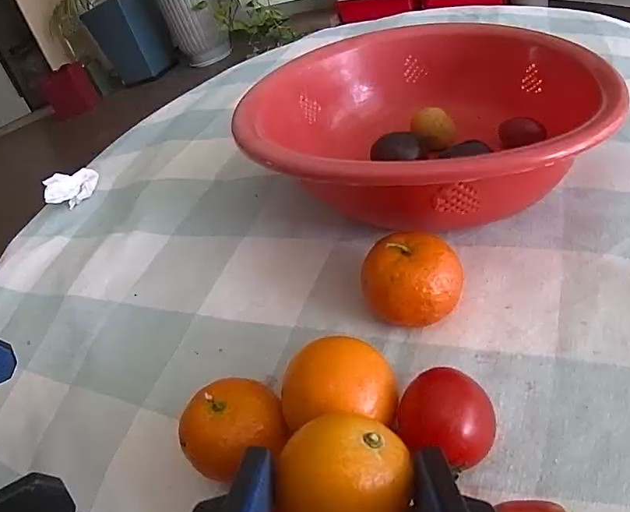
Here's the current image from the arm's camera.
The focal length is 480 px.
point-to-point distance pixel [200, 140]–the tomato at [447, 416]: 311 mm
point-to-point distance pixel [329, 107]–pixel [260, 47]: 2437 mm
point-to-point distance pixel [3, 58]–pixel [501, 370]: 3964 mm
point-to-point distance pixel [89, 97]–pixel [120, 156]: 2826 mm
